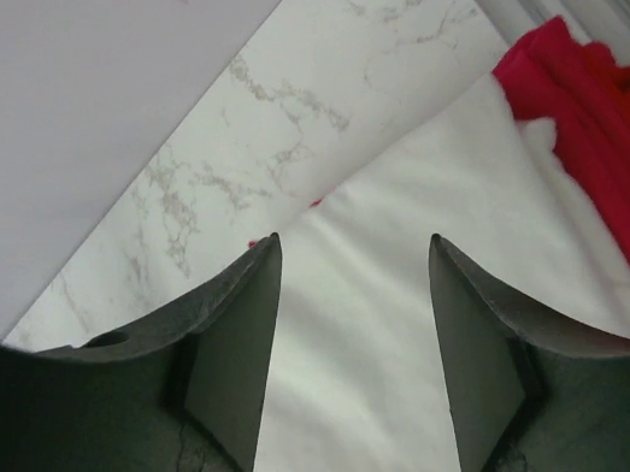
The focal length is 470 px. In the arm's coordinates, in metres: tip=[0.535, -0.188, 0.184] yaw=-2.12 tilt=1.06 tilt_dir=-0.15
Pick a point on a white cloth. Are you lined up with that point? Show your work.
White cloth: pixel (355, 400)
Going straight down, the gripper lands at: (511, 232)
Offset right in the image: about -0.042 m
Offset up in the image: about -0.075 m
Image right, in the arm's axes = (cos(yaw), sin(yaw)) = (cos(-2.12), sin(-2.12)) = (-0.522, -0.853)
Image up, in the arm's axes = (-sin(yaw), cos(yaw)) = (0.853, -0.522)
Move = offset right * image right + offset up * image up = -0.042 * (-0.522, -0.853) + (-0.075) * (0.853, -0.522) = (-0.042, 0.075) m
Target = tip + move = (0.535, -0.188) + (-0.042, 0.075) = (0.493, -0.113) m
Length of the move = sqrt((-0.042)^2 + 0.075^2) = 0.086 m
Lined up (within 0.02 m)? 0.086 >= 0.02, so no
